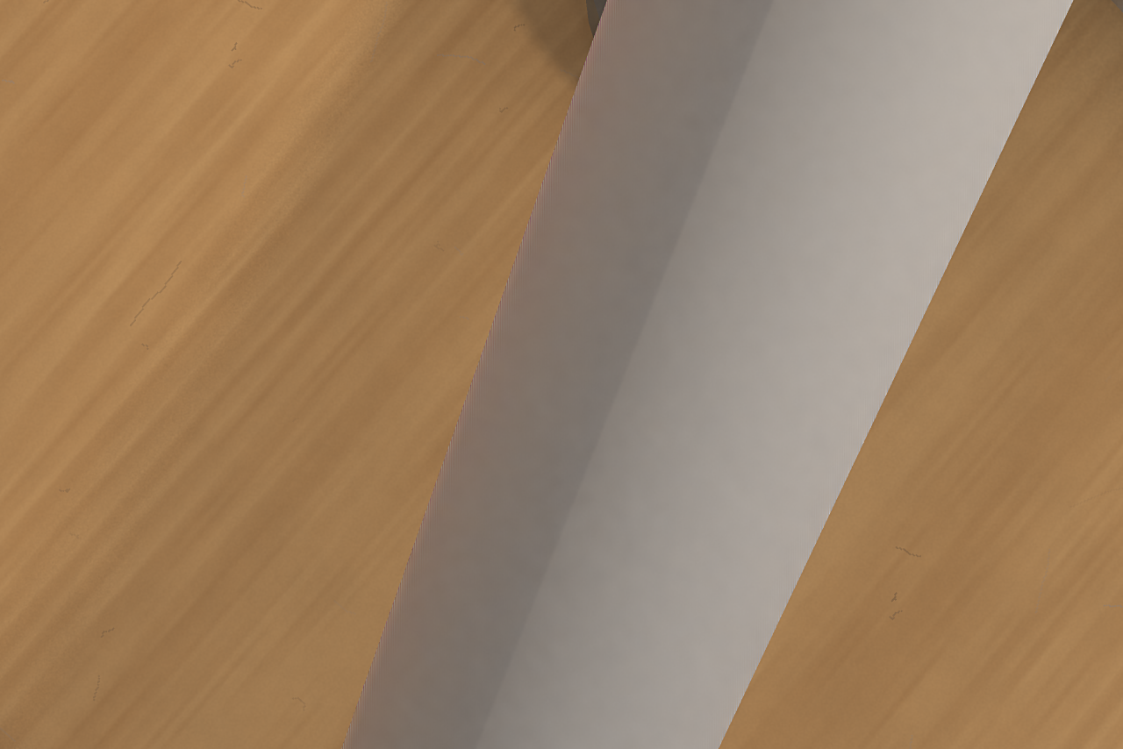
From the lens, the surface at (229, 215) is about 73.9 centimetres away.
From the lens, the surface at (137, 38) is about 74.7 centimetres away.
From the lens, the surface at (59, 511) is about 72.5 centimetres away.
